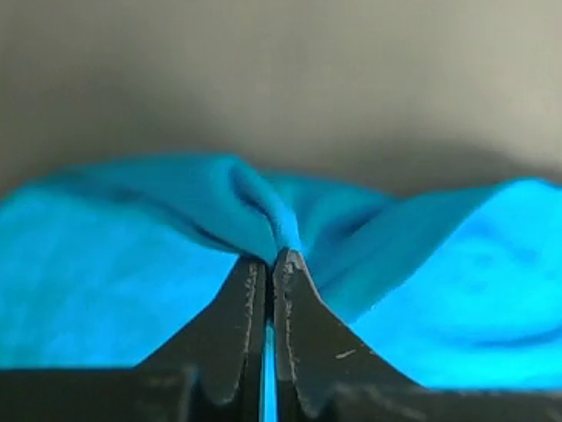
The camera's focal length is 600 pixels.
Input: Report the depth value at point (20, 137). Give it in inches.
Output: It's roughly 7 in from the lens.
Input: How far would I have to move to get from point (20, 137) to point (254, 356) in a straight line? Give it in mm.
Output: Estimated: 113 mm.
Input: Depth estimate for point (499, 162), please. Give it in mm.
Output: 252 mm or so.
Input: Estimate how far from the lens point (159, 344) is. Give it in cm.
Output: Somewhere near 19 cm.
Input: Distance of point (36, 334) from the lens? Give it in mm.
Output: It's 180 mm away.
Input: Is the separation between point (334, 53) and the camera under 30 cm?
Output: yes
